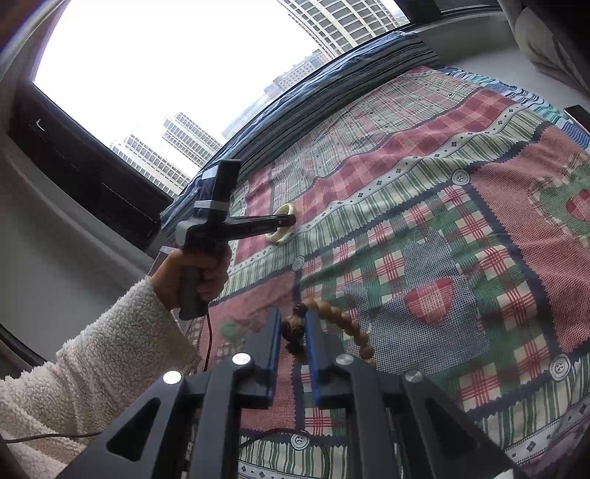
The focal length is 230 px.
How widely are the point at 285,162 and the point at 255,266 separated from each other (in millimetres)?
315

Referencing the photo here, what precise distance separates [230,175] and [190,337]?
35.7 cm

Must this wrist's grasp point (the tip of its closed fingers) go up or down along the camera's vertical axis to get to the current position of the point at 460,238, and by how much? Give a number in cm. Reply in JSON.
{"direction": "up", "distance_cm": 5.3}

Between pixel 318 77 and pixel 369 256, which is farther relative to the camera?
pixel 318 77

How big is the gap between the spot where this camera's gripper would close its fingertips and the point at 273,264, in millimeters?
245

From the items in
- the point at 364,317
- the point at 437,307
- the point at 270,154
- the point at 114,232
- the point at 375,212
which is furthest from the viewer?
the point at 114,232

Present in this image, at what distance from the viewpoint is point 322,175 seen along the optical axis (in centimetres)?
41.1

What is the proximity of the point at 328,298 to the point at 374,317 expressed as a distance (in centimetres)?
6.3

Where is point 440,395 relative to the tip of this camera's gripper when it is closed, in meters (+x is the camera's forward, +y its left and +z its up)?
(-0.080, -0.045, -0.007)

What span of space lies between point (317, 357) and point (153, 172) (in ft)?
3.664

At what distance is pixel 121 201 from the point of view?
37.49 inches

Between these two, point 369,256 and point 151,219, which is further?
point 151,219

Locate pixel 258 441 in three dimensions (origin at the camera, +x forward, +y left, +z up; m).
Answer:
(0.197, 0.039, -0.219)

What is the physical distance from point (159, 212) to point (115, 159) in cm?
37.6

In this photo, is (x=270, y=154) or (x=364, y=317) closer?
(x=364, y=317)

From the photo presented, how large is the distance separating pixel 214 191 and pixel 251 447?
313mm

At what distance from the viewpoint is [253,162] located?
0.663 metres

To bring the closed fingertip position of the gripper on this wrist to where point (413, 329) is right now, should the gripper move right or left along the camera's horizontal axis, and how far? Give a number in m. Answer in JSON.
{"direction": "right", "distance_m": 0.105}

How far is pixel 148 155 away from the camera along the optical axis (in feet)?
2.663

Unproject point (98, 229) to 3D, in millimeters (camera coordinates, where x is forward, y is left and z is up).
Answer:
(841, 986, 130)

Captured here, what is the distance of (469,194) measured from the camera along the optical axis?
187mm

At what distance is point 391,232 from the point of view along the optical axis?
240 millimetres

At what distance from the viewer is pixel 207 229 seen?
9.92 inches

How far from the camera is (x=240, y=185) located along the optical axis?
71.6cm

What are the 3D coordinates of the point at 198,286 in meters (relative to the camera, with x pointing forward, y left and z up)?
(0.279, 0.122, -0.041)

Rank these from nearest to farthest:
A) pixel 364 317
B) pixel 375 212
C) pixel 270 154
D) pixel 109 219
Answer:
pixel 364 317, pixel 375 212, pixel 270 154, pixel 109 219

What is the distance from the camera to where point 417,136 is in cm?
27.2
